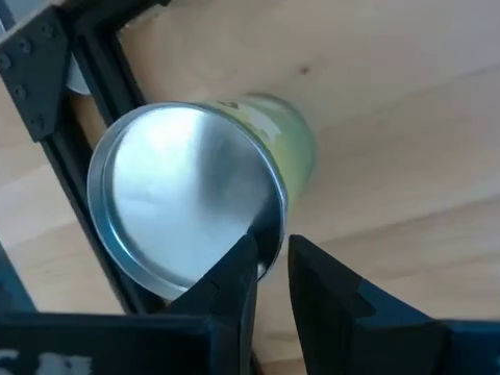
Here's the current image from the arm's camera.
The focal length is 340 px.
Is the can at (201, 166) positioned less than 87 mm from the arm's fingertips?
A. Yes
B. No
A
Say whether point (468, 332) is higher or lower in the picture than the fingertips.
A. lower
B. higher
A
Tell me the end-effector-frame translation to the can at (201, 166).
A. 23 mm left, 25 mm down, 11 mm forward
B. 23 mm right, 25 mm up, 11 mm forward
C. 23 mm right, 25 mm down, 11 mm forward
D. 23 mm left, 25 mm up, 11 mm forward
D
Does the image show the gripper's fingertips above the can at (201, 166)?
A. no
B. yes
A
